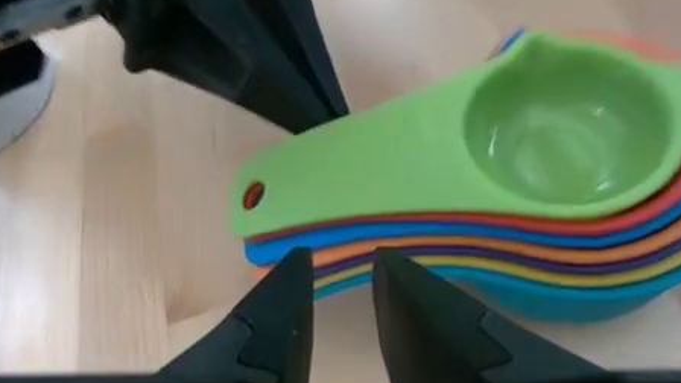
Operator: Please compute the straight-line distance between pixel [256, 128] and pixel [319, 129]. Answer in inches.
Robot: 4.5 inches
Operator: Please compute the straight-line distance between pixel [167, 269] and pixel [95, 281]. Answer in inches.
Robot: 1.6 inches
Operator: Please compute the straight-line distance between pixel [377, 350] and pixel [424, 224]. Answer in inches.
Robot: 2.9 inches
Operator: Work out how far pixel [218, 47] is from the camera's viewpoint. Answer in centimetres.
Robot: 15.7 centimetres
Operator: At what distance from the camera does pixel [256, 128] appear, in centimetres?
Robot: 25.1 centimetres
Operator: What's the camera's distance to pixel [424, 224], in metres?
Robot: 0.131 metres
